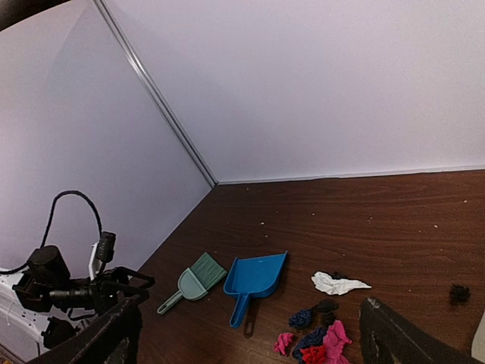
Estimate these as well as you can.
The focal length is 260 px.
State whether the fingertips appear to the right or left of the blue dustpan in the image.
left
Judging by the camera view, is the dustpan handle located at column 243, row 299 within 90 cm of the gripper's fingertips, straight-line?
yes
